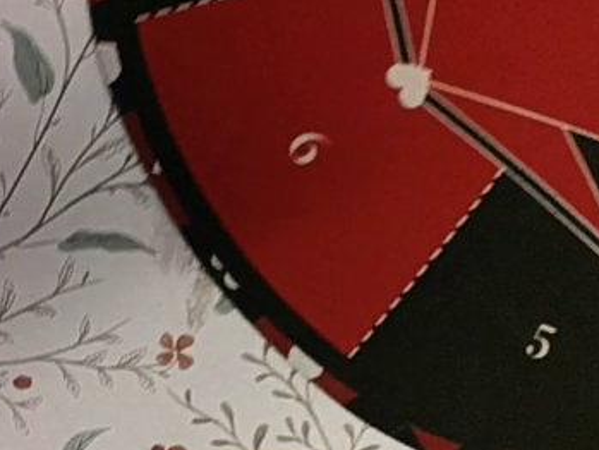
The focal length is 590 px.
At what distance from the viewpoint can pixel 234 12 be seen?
19.5 cm

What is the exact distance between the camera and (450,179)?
0.669ft

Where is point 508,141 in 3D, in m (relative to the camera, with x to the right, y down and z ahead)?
(0.077, -0.031, 0.205)

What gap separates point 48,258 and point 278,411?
0.101 metres

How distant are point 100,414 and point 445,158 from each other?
158mm

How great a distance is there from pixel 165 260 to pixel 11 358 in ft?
0.238

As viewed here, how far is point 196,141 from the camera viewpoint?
19.7 cm

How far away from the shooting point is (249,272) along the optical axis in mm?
201

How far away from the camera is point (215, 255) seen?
0.655ft

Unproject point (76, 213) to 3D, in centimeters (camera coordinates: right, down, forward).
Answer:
(-7.9, -0.4, 19.8)

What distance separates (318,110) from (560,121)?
9.3cm

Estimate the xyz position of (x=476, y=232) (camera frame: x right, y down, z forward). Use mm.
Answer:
(64, 3, 206)

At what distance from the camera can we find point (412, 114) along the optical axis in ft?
0.661

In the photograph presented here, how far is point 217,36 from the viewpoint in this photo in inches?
7.67

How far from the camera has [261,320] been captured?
0.665 feet

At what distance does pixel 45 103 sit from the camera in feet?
0.637

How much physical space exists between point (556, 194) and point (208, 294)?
5.28 inches

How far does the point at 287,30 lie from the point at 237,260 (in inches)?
3.22
